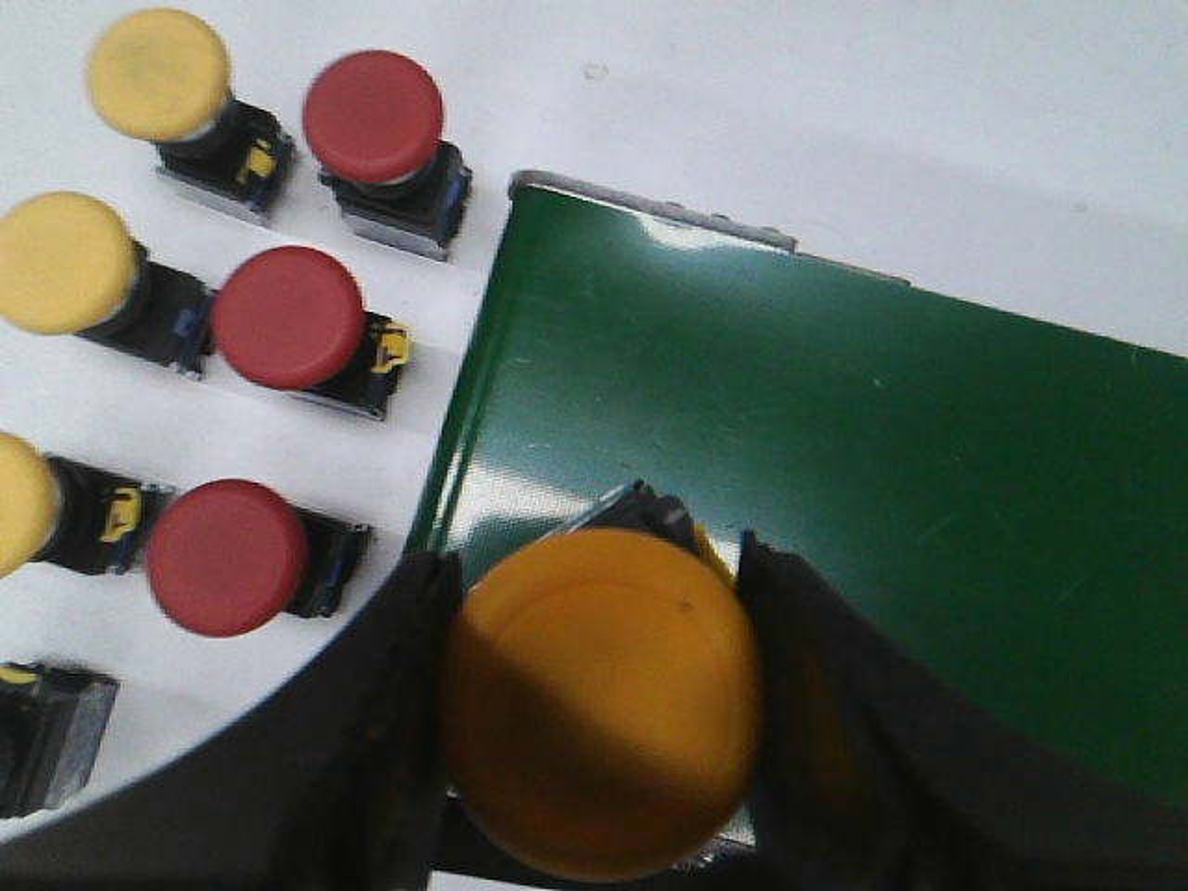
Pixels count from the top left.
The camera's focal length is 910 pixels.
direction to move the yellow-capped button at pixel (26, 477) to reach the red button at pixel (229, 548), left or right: right
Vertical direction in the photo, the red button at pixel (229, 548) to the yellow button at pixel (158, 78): up.
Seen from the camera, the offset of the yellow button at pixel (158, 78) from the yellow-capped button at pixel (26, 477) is 24 millimetres right, 105 millimetres up and 18 millimetres forward.
